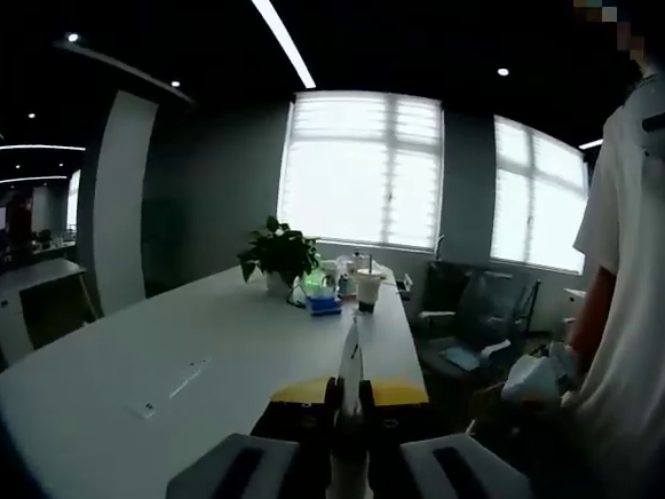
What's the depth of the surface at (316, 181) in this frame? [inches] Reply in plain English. The surface at (316, 181) is at a depth of 100.2 in.
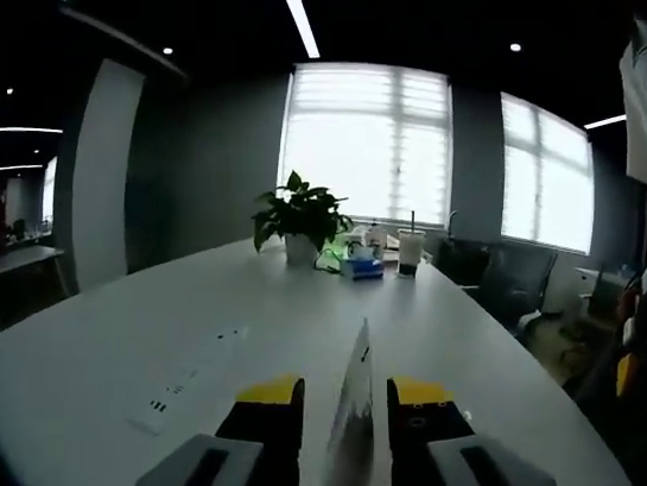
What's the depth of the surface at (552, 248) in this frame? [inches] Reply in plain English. The surface at (552, 248) is at a depth of 81.9 in.
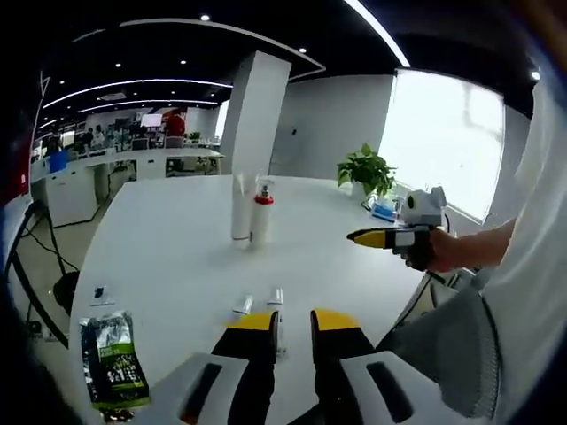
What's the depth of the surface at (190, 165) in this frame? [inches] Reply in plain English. The surface at (190, 165) is at a depth of 153.9 in.
